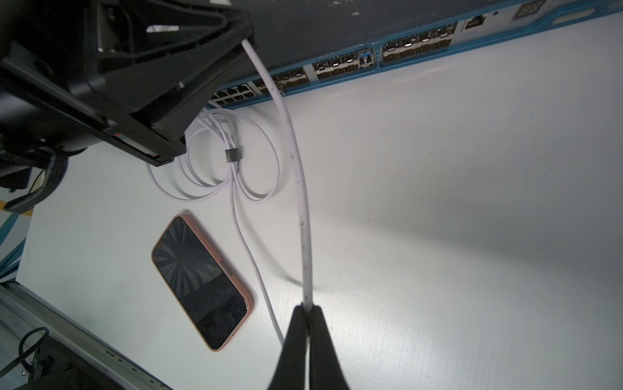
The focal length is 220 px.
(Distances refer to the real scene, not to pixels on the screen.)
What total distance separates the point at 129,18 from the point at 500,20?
0.260m

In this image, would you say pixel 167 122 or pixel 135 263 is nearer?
pixel 167 122

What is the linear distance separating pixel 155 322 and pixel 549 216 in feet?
1.411

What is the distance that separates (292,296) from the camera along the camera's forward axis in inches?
9.11

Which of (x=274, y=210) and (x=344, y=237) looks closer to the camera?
(x=344, y=237)

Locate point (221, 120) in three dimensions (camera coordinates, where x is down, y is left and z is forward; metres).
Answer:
(-0.089, 0.113, 0.292)

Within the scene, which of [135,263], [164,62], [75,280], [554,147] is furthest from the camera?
[75,280]

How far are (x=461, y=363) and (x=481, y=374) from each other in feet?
0.047

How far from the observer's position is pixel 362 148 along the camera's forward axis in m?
0.227

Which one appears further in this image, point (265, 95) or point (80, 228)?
point (80, 228)

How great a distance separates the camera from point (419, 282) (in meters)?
0.195

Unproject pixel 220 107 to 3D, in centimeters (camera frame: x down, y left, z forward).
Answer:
(-9.9, 10.8, 27.3)

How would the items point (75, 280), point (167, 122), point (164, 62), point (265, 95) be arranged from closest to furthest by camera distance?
point (164, 62)
point (167, 122)
point (265, 95)
point (75, 280)

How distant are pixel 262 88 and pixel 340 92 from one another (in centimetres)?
8.9

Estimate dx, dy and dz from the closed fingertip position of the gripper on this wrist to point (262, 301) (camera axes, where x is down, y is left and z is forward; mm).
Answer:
(61, 49, 147)

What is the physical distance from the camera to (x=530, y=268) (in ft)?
0.567

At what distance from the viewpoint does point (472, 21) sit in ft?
0.584

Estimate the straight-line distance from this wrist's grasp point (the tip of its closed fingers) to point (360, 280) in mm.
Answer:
130

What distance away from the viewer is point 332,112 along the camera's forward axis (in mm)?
243

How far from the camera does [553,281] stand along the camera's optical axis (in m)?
0.168

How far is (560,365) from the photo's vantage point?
16.1cm

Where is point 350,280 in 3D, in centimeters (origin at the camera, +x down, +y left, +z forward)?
(8.0, -4.3, 21.4)

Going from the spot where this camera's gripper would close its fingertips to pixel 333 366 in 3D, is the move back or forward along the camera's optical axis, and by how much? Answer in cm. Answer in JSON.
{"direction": "back", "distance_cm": 3.2}

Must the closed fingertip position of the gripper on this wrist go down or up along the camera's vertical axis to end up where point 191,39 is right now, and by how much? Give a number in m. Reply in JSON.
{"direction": "up", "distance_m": 0.121}

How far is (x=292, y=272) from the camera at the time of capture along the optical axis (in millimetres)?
234

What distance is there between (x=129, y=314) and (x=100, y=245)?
4.56 inches

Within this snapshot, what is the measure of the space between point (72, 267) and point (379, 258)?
474 millimetres
